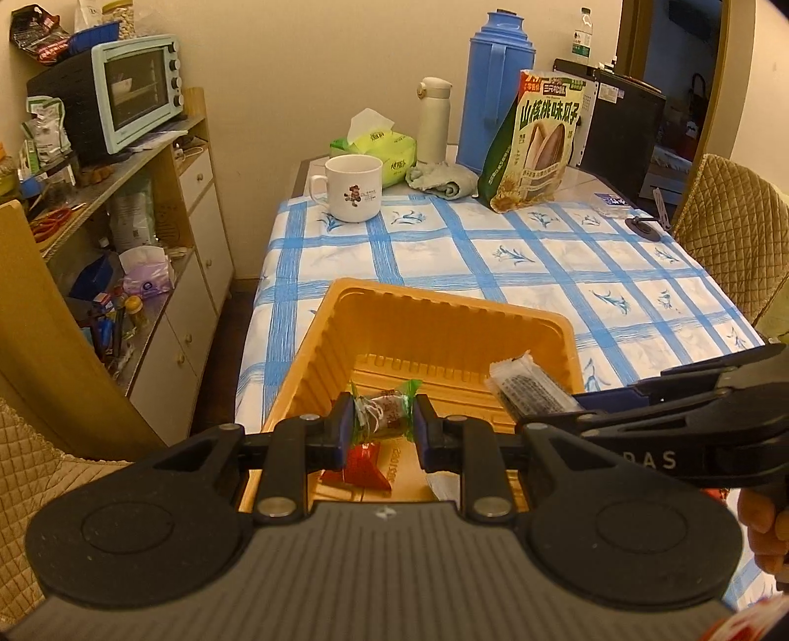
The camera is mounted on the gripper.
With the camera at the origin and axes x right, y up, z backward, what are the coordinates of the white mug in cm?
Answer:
(-4.0, 18.1, -47.0)
